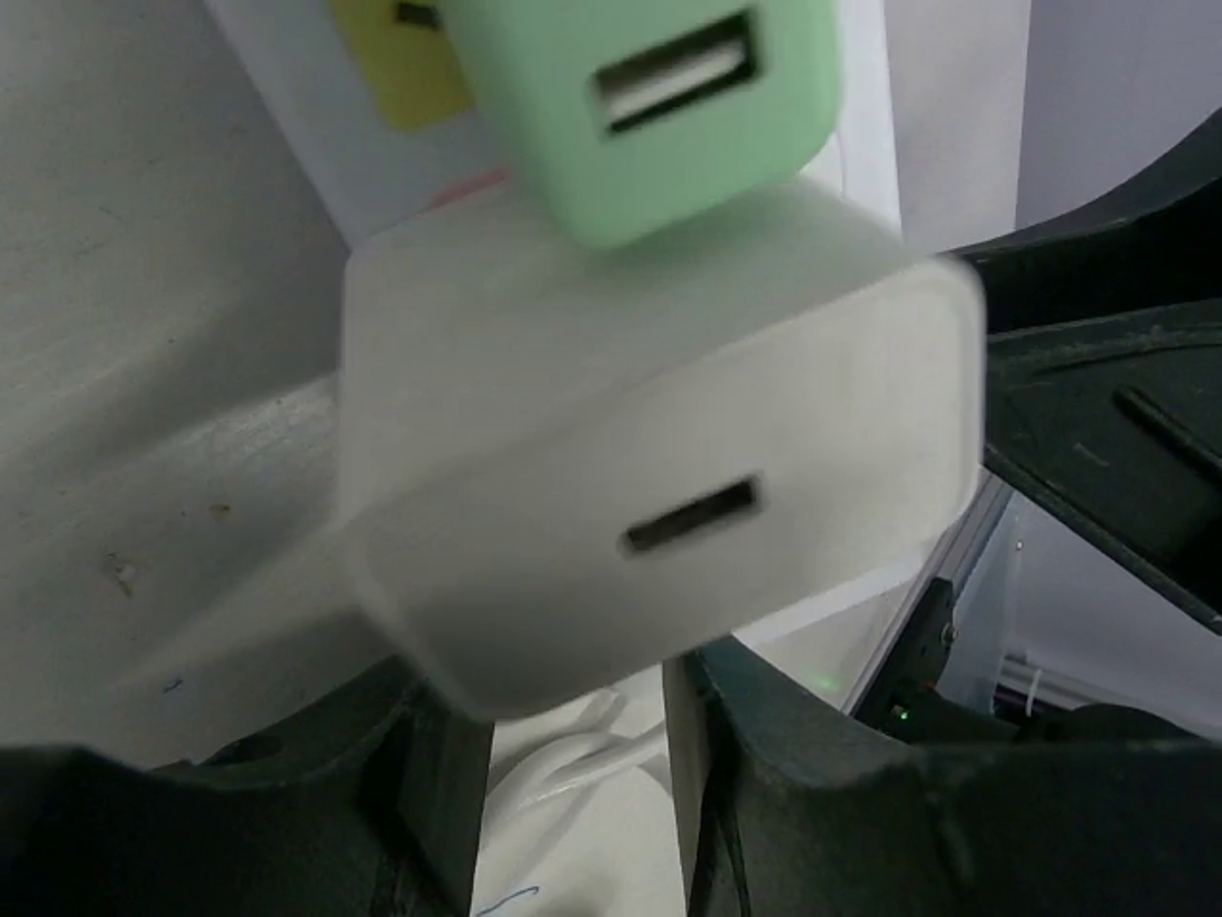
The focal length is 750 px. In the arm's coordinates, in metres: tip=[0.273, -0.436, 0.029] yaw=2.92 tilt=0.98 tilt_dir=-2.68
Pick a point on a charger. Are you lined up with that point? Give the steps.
Charger: pixel (617, 453)
Where the gripper would land if it went straight down: (513, 560)
Offset right in the image ≈ -0.052 m, after correcting for the viewing angle (in raw pixels, the point is right of the landing spot)
Offset up in the image ≈ 0.049 m
Image right, in the arm's axes = (cos(yaw), sin(yaw)) = (cos(2.92), sin(2.92)) = (-0.976, 0.220)
Image up, in the arm's axes = (-sin(yaw), cos(yaw)) = (-0.220, -0.976)
Move = offset right × image right + offset up × image up = -0.052 × (-0.976, 0.220) + 0.049 × (-0.220, -0.976) = (0.040, -0.059) m
Goal = tip + move = (0.273, -0.436) + (0.040, -0.059) = (0.313, -0.495) m
Length of the move = √(0.040² + (-0.059)²) = 0.071 m
Lined up (within 0.02 m)? 0.071 ≥ 0.02, so no
